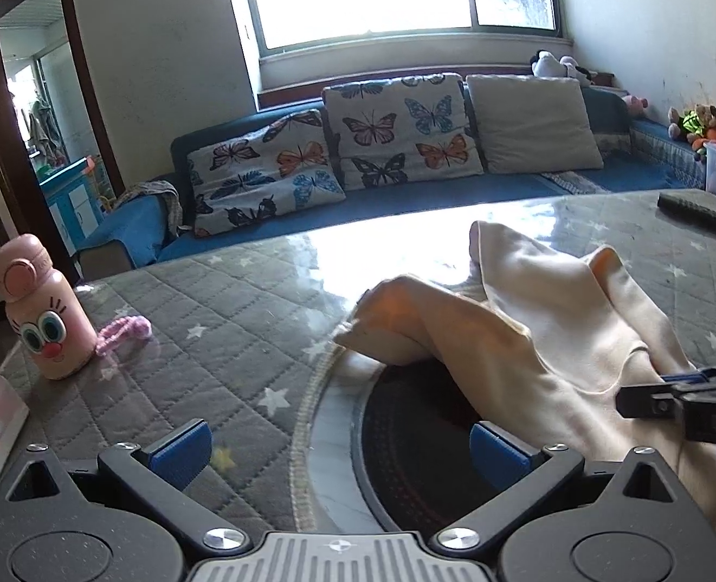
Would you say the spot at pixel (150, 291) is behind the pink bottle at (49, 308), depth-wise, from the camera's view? yep
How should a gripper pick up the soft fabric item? Pinch a raised fold and lift gently.
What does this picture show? A robot gripper reaches over a table with a star-patterned quilted cover, where a cream cloth item lies in front of a blue sofa with cushions.
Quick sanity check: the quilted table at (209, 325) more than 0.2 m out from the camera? yep
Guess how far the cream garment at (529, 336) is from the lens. 0.26 m or so.
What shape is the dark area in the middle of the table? It looks round, with a curved edge.
